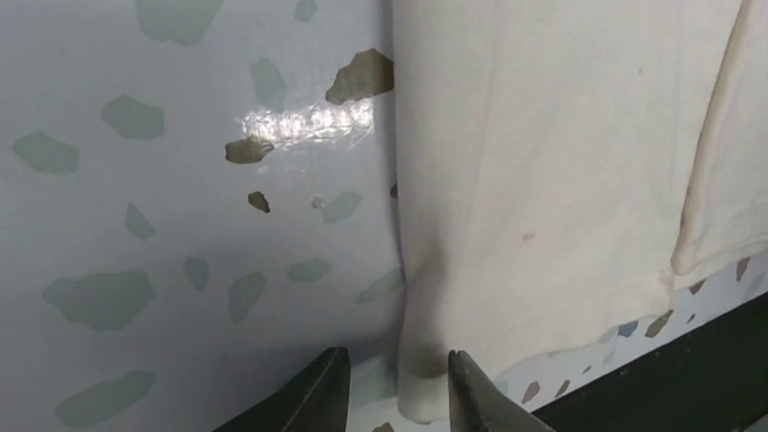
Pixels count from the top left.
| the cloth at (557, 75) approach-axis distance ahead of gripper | 2.4 inches. |
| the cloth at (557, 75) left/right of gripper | Right. |
